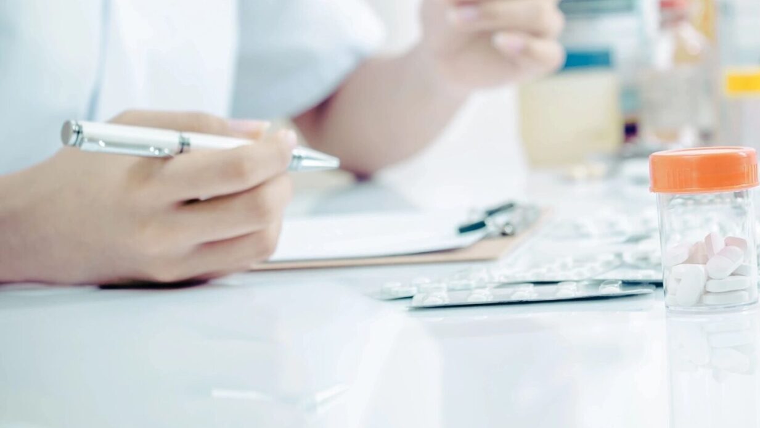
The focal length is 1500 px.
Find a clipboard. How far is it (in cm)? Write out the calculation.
Position in the image: (476, 246)
Edge pixels: (251, 268), (547, 216)
Apparent size = sqrt((547 - 251)**2 + (268 - 216)**2) = 301 px
Real size ~ 17.7 cm
Depth = focal length * real size / apparent size = 1500 * 17.7 / 301 = 88.2 cm
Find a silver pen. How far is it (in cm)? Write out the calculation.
Position in the image: (171, 144)
Edge pixels: (62, 132), (338, 160)
Apparent size = sqrt((338 - 62)**2 + (160 - 132)**2) = 277 px
Real size ~ 13.6 cm
Depth = focal length * real size / apparent size = 1500 * 13.6 / 277 = 73.6 cm
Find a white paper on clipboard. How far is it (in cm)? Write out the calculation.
Position in the image: (371, 234)
Edge pixels: (280, 240), (486, 230)
Apparent size = sqrt((486 - 280)**2 + (240 - 230)**2) = 206 px
Real size ~ 12.5 cm
Depth = focal length * real size / apparent size = 1500 * 12.5 / 206 = 91.0 cm
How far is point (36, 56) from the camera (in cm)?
101.9
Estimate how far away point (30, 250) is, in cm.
79.9
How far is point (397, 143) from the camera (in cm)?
137.0
